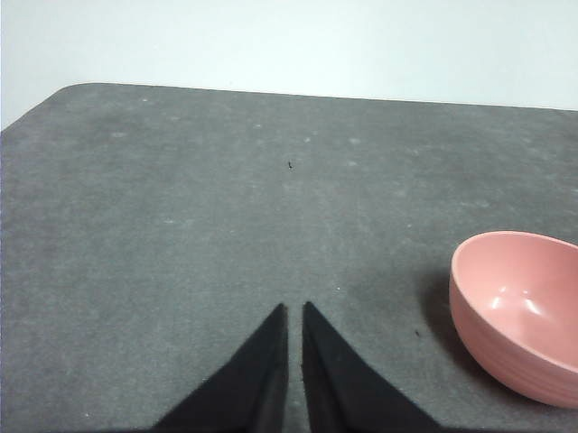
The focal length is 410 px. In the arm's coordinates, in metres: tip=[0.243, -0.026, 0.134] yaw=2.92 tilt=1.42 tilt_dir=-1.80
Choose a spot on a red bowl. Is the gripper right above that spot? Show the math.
Red bowl: pixel (520, 311)
Where the gripper would land: below the image
Gap right in the image: about 0.163 m
Gap up in the image: about 0.127 m
Image right, in the arm's axes = (cos(yaw), sin(yaw)) = (cos(2.92), sin(2.92)) = (-0.976, 0.220)
Image up, in the arm's axes = (-sin(yaw), cos(yaw)) = (-0.220, -0.976)
Move = gap right * image right + gap up * image up = 0.163 * (-0.976, 0.220) + 0.127 * (-0.220, -0.976) = (-0.187, -0.088) m
Target = tip + move = (0.243, -0.026) + (-0.187, -0.088) = (0.056, -0.114) m
Length of the move = sqrt((-0.187)^2 + (-0.088)^2) = 0.207 m
Lined up (within 0.02 m)? 0.207 >= 0.02, so no
